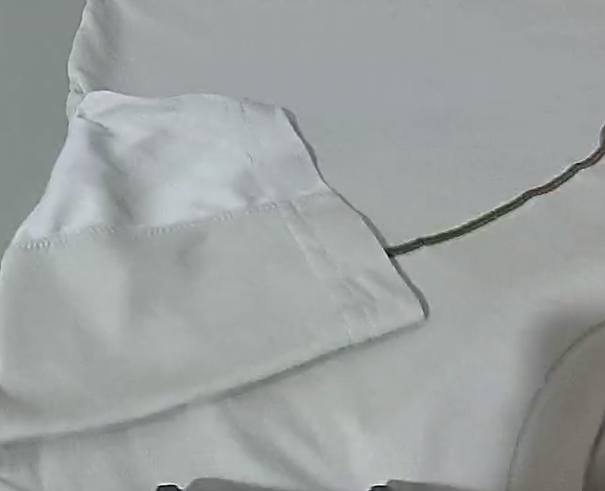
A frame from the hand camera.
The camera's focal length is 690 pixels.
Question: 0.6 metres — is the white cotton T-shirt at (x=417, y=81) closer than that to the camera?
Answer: Yep.

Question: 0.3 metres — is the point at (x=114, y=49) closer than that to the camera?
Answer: Nope.

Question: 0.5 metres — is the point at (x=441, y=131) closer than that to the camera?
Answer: Yep.

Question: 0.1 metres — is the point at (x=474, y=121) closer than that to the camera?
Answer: Nope.

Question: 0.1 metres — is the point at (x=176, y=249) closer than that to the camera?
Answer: Nope.

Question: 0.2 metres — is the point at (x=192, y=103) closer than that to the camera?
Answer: Nope.

